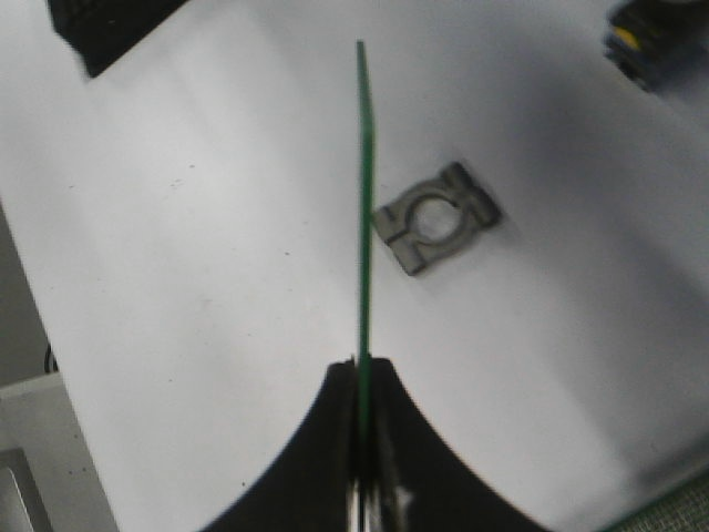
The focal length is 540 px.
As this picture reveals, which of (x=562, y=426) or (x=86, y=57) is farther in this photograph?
(x=86, y=57)

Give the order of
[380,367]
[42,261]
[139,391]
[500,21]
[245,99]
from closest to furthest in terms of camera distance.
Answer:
[380,367] < [500,21] < [139,391] < [245,99] < [42,261]

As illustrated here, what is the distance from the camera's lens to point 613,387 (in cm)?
23.3

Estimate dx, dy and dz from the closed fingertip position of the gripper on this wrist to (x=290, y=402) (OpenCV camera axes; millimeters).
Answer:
(-34, 45, 165)

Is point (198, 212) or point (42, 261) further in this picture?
point (42, 261)

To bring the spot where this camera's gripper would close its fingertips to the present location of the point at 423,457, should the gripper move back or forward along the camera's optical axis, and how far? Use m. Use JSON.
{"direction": "back", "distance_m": 0.040}

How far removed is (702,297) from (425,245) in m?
0.117

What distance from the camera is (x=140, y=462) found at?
1.000 ft

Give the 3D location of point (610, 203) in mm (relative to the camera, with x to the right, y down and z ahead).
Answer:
(118, -23, 250)

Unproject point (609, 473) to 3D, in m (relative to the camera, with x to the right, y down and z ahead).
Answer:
(0.106, 0.090, 0.226)

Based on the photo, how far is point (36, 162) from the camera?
38.9 centimetres

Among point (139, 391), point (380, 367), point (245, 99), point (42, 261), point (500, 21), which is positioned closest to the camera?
point (380, 367)

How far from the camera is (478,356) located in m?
0.255

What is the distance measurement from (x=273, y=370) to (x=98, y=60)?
0.839ft

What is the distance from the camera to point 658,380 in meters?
0.228

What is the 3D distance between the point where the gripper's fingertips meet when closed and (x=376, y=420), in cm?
2.7

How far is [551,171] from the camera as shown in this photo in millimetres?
262

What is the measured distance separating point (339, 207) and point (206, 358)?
112mm

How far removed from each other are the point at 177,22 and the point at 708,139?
32.2 cm

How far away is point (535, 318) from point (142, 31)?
319 millimetres

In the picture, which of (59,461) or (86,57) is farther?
(59,461)

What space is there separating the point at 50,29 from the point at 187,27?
12.9 cm

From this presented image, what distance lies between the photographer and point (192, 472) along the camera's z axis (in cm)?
29.2

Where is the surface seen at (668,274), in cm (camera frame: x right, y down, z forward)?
(13.5, 0.9, 23.5)

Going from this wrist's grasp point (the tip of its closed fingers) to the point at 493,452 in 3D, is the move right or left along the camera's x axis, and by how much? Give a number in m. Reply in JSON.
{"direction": "right", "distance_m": 0.060}

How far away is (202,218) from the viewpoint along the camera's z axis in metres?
0.328

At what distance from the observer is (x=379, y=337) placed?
27.3cm
